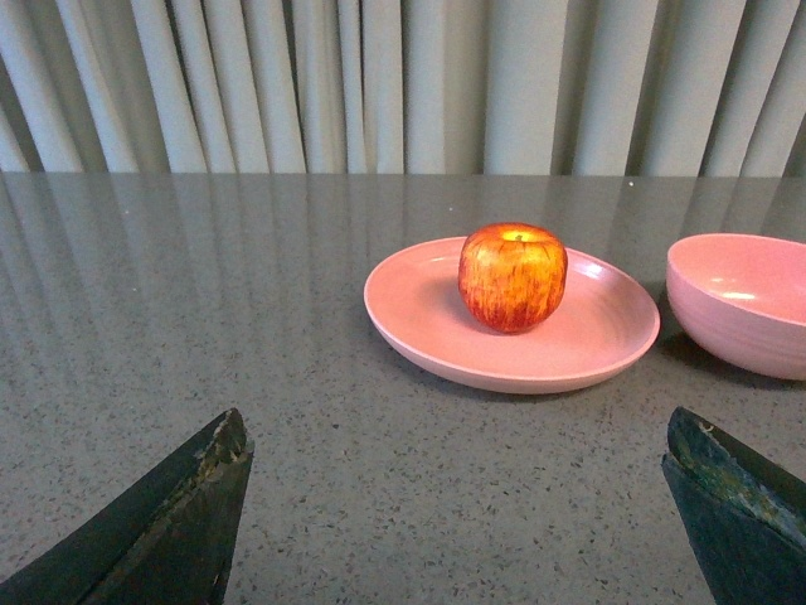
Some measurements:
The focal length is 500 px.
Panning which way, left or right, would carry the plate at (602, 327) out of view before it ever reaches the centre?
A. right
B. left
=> B
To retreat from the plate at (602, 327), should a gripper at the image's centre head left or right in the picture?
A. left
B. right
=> A
